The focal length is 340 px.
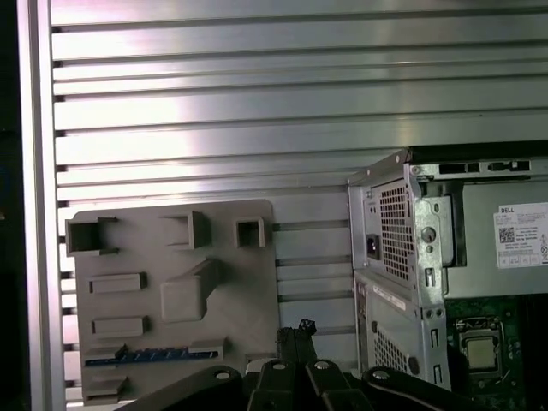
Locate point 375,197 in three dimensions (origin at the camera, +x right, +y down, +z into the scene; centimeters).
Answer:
(10.0, -1.2, 32.9)

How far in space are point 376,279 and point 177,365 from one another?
0.761ft

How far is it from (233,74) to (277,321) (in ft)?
0.920

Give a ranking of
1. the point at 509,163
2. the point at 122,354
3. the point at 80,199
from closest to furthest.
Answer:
the point at 509,163 < the point at 122,354 < the point at 80,199

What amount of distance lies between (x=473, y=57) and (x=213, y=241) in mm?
365

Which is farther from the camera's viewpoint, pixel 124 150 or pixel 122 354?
pixel 124 150

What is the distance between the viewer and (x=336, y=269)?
1.249ft

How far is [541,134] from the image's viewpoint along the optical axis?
1.278 ft

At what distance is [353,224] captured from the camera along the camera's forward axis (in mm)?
373

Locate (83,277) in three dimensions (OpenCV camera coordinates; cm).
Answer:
(-20.7, 7.4, 36.8)

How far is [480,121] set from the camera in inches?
15.29

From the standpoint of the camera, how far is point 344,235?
38.1 cm

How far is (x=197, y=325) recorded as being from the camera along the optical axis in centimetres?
36.9

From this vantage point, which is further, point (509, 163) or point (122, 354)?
point (122, 354)

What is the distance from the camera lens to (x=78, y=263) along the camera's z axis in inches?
14.54

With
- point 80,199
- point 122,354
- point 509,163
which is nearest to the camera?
point 509,163

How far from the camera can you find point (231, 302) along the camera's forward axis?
371 millimetres

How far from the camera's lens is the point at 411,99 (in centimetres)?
38.7

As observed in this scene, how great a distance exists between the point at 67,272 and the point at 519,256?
1.400ft

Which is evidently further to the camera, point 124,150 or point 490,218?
point 124,150

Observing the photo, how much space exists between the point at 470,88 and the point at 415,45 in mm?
81

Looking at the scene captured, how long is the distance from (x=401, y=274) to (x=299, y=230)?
134mm

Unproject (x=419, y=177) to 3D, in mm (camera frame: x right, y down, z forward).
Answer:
(94, -21, 217)
